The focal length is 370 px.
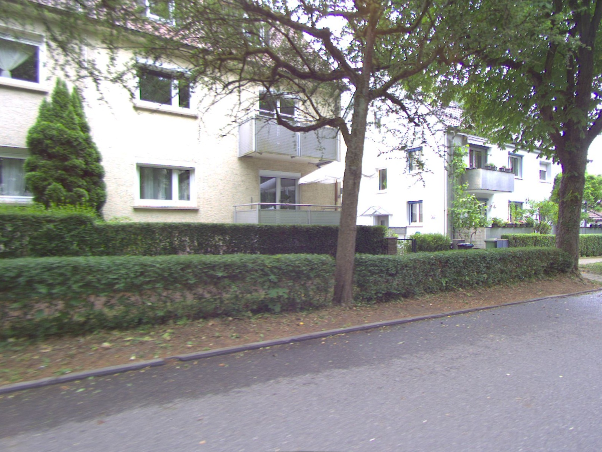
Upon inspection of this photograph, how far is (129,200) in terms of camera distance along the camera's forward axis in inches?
437

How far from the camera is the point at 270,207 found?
37.8 feet

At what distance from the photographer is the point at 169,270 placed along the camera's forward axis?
5.06 metres

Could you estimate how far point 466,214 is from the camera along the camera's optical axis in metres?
18.8

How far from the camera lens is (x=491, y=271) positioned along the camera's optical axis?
9624 mm

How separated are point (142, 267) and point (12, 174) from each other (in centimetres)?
767

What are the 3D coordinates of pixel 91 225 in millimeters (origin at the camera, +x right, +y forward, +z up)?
(-4431, 7917, 19)

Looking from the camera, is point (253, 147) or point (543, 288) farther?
point (253, 147)

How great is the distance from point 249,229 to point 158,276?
471 cm

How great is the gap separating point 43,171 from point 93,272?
19.4ft

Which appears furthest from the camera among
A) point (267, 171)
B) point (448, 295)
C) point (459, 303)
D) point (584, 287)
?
point (267, 171)

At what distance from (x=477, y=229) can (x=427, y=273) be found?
38.4 ft

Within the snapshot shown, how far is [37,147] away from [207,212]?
4851mm

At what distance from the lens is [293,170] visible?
46.7 feet

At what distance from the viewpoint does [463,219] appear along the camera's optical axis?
62.5ft

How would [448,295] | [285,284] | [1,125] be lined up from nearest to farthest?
[285,284] < [448,295] < [1,125]

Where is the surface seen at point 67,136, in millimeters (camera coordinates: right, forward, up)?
(-5700, 9186, 2103)

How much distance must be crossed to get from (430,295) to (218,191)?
7753 mm

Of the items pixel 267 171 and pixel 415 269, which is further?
pixel 267 171

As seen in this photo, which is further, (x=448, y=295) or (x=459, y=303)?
(x=448, y=295)

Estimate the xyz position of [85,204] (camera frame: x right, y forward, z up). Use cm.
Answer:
(-551, 958, 52)

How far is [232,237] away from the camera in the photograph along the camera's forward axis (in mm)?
9624

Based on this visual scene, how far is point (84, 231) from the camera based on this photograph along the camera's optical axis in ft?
25.7
